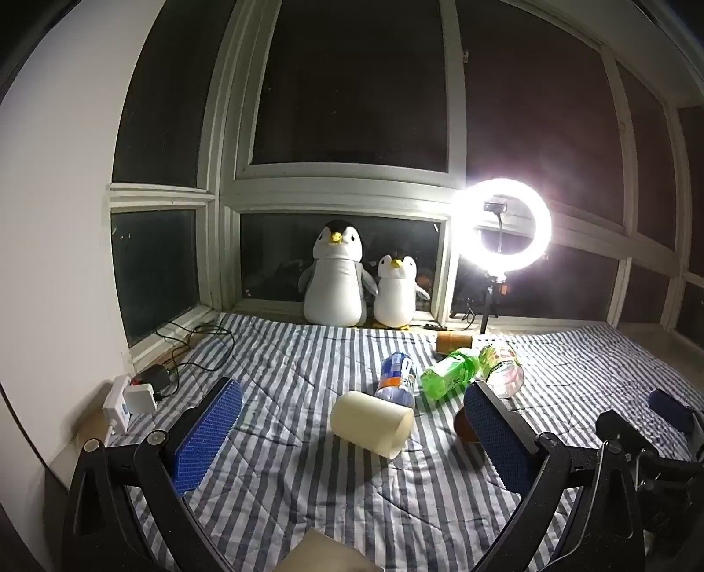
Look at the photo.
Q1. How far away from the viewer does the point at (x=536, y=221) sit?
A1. 55.9cm

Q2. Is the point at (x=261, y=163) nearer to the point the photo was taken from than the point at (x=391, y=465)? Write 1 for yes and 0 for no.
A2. 0

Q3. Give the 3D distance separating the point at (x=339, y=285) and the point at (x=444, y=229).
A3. 36.2cm

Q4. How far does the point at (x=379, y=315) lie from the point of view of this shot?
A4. 77.6cm

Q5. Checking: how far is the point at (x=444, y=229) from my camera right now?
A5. 76.8cm

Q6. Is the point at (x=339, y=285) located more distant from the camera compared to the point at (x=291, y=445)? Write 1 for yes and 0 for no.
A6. 1

